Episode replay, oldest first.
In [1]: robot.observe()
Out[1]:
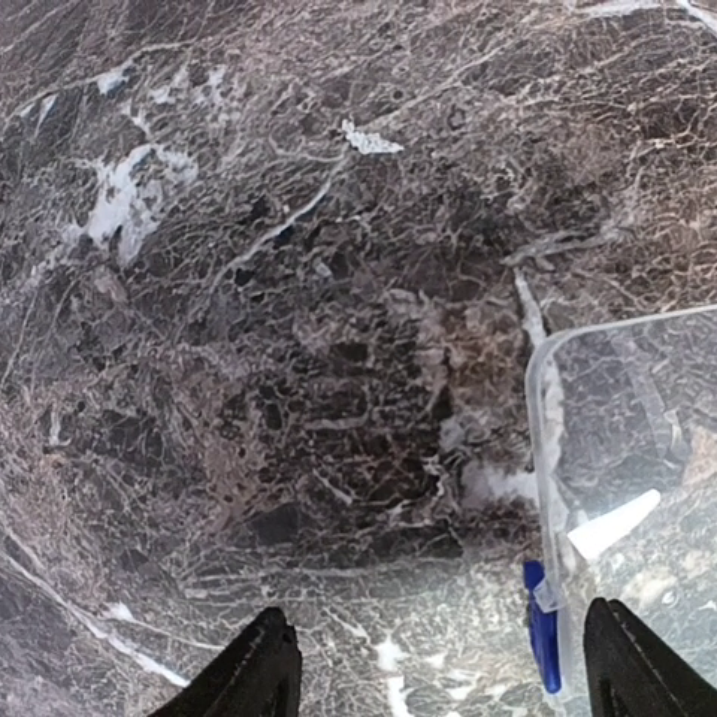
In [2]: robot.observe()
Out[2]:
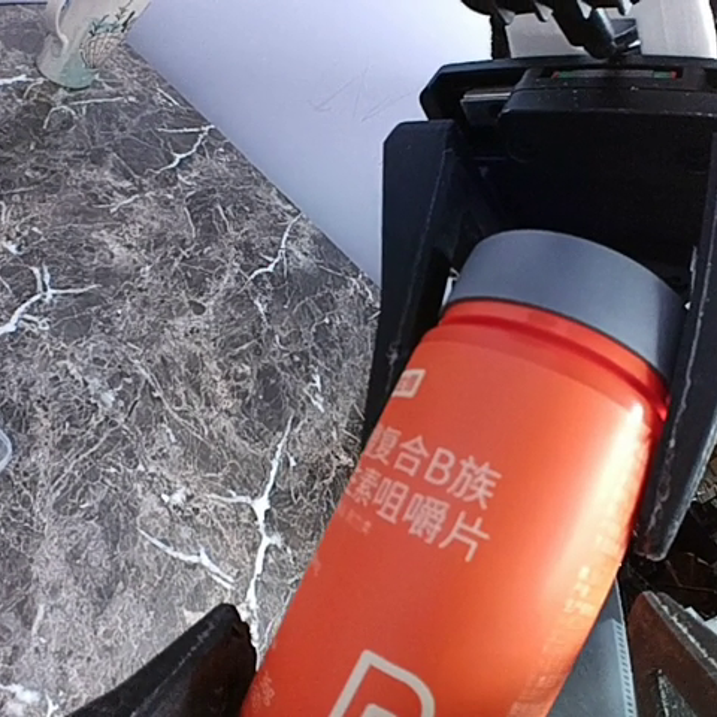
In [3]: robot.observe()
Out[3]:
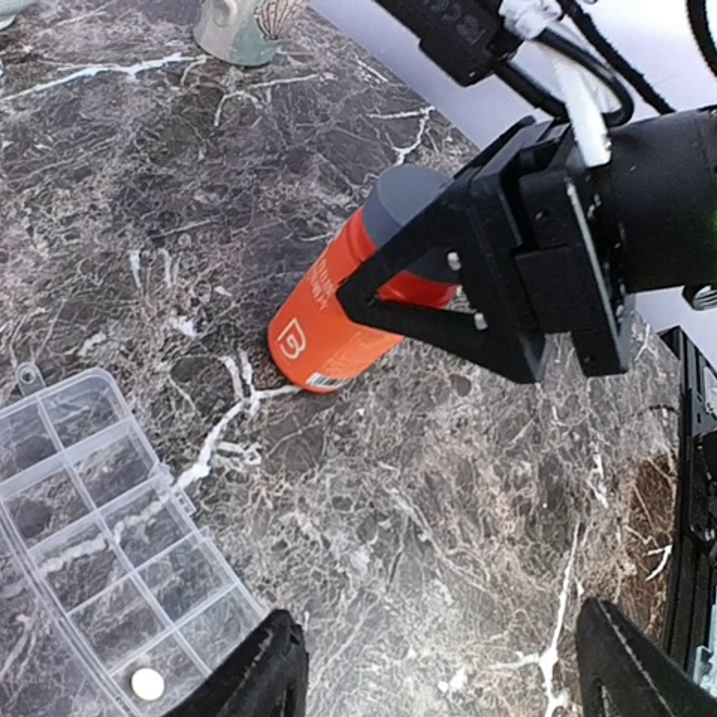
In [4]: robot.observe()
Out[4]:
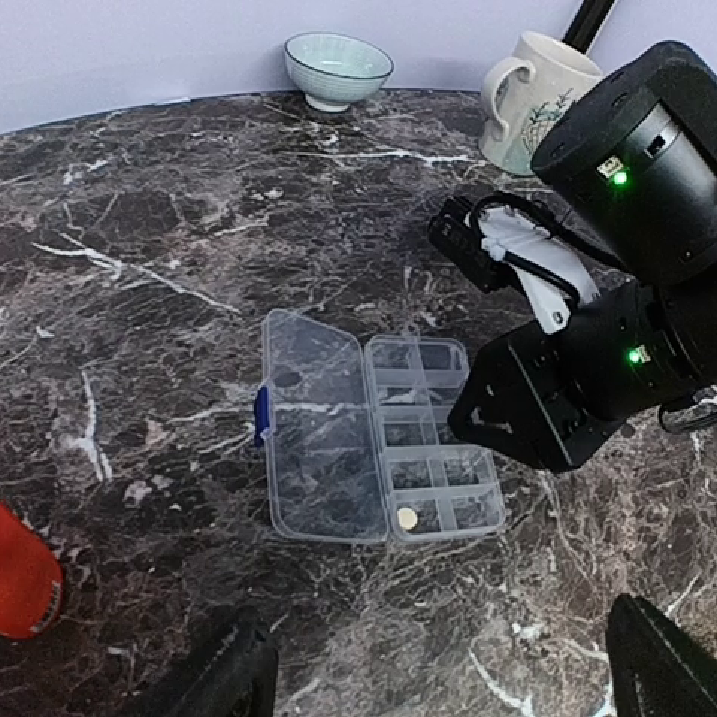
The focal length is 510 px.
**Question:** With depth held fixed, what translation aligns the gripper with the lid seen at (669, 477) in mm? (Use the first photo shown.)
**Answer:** right: 53, up: 18

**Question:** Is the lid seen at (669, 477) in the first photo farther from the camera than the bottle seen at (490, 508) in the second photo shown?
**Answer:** Yes.

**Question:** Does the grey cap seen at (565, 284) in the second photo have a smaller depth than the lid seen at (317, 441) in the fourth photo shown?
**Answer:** Yes.

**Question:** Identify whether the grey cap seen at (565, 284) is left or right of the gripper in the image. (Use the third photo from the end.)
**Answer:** right

